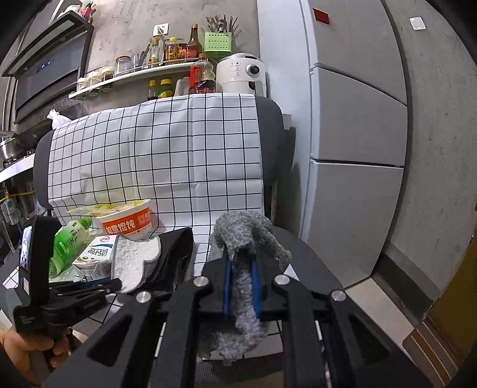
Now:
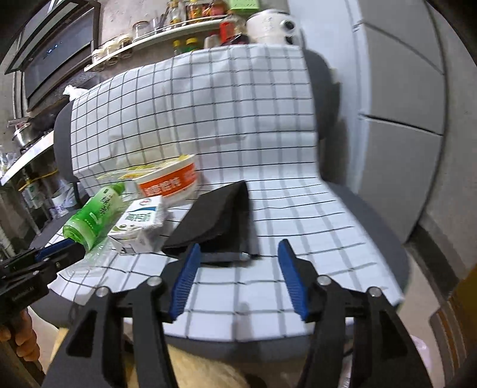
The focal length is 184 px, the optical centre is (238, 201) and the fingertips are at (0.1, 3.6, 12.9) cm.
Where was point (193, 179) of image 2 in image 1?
[146, 222]
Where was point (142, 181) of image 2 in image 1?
[104, 220]
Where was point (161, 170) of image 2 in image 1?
[119, 213]
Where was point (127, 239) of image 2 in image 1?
[87, 269]
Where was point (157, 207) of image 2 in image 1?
[114, 245]
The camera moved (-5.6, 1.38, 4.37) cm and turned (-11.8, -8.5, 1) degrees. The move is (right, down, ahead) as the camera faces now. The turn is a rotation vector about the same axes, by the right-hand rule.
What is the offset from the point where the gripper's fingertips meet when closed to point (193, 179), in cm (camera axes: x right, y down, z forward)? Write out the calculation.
Match in image 1: (146, 222)
Lens distortion: too large to triangulate
Estimated depth ≈ 36.2 cm
Right of the camera ≈ -9.0 cm
Down from the camera ≈ -4.4 cm
Offset = (right, down, depth) - fingertips = (-9.0, -4.4, 36.2) - (0.1, 3.6, 12.9) = (-9.1, -8.0, 23.3) cm
Between the fingers? no
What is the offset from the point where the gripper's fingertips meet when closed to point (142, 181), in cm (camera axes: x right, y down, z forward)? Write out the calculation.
Match in image 1: (104, 220)
Lens distortion: too large to triangulate
Estimated depth ≈ 31.1 cm
Right of the camera ≈ -18.0 cm
Down from the camera ≈ -3.8 cm
Offset = (right, down, depth) - fingertips = (-18.0, -3.8, 31.1) - (0.1, 3.6, 12.9) = (-18.1, -7.4, 18.2) cm
Between the fingers? no
